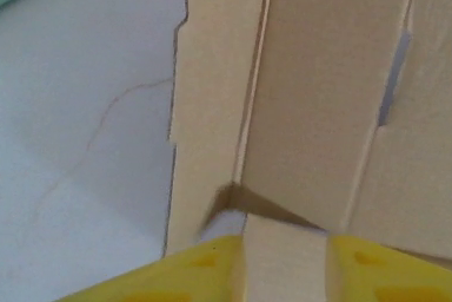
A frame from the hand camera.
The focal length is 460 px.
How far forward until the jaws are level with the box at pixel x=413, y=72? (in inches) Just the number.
3.5

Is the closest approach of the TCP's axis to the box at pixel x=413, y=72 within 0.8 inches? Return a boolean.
False

